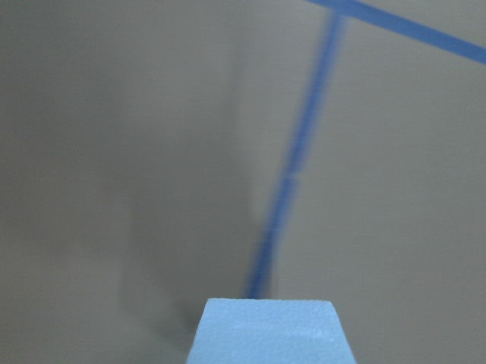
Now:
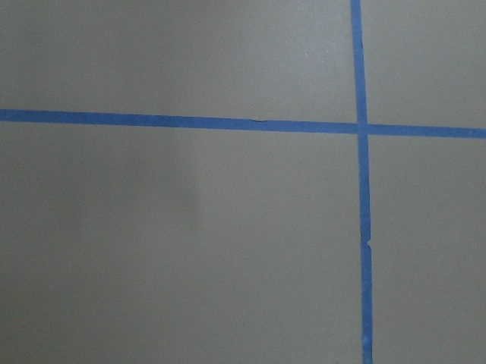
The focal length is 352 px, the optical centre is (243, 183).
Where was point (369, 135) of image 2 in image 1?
[347, 21]
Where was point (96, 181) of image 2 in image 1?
out of view
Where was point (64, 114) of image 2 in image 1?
out of view
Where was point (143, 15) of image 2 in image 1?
out of view
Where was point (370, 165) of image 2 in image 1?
[336, 68]
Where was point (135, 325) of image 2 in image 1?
out of view
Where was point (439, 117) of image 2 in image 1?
[450, 25]
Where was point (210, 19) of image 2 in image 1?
out of view
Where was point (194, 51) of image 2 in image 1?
out of view
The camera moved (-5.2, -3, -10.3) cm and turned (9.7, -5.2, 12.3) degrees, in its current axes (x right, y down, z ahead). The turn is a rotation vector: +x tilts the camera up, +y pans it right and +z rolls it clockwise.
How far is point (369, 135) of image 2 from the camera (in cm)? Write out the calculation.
In image 1: (347, 21)
Lens distortion: small
Without the rotation = (347, 21) rotated by (-9.7, 5.2, -12.3) degrees = (345, 65)
Parallax in y = 65 - 135 = -70 px
Pixels from centre = 65 - 183 = -118 px
Depth = (focal length · move down - pixels from centre · move ahead) / parallax = (352 · (-3) - (-118) · (-10.3)) / (-70) = (-1056 - 1215.4) / (-70) = -2271.4 / (-70) = 32.4 cm
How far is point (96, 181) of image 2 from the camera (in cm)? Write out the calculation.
In image 1: out of view, so can't triangulate
Estimated depth ≈ 29.0 cm
